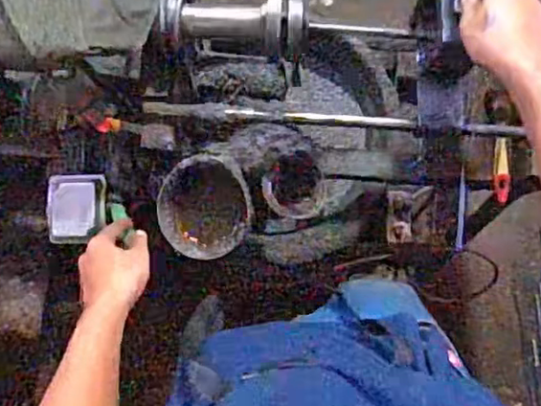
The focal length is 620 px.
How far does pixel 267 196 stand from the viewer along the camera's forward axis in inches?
30.98

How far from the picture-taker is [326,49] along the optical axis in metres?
1.294

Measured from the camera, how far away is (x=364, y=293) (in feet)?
2.390

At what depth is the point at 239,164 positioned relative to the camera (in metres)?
0.782

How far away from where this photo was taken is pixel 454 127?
0.749 metres

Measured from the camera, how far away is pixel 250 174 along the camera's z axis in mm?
784

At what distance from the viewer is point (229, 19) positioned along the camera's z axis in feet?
2.381

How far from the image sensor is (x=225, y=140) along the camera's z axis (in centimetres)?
77.4

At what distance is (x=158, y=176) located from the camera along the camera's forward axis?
79.1 cm
